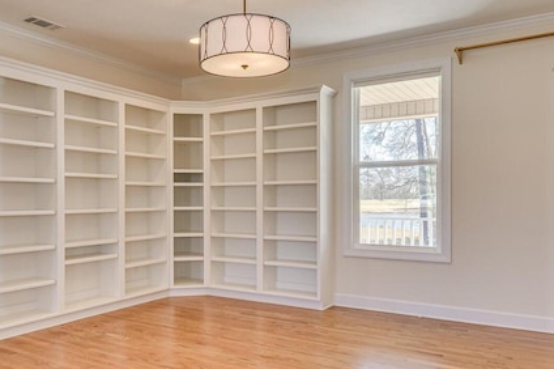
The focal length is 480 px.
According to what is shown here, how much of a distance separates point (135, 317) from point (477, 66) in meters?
3.99

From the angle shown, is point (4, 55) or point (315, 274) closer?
point (4, 55)

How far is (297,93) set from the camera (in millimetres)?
5107

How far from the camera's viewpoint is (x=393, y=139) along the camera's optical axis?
5.07 m

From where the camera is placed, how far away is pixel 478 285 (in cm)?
463

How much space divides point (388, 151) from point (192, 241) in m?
2.69

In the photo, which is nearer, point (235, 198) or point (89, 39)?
point (89, 39)

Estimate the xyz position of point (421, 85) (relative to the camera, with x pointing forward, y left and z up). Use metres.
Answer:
(4.99, -1.42, 0.98)

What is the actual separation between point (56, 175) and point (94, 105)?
3.66 ft

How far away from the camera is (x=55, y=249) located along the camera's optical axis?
13.6 ft

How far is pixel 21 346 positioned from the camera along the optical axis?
139 inches

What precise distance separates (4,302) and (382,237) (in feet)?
12.1

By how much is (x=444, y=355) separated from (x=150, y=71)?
173 inches

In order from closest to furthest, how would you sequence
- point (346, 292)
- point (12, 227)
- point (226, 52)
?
point (226, 52) → point (12, 227) → point (346, 292)

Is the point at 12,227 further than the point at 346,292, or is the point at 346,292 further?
the point at 346,292

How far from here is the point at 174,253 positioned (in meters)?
5.75

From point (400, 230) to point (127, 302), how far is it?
292 centimetres

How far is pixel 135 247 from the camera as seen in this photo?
5389mm

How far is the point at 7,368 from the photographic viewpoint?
3039 mm

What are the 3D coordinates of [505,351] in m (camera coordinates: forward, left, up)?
(3.78, -1.70, -1.25)

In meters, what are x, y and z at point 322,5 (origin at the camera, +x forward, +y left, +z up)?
(4.00, -0.36, 1.46)

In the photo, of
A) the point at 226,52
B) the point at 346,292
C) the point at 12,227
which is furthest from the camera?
the point at 346,292

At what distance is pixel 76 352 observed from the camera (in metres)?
3.42
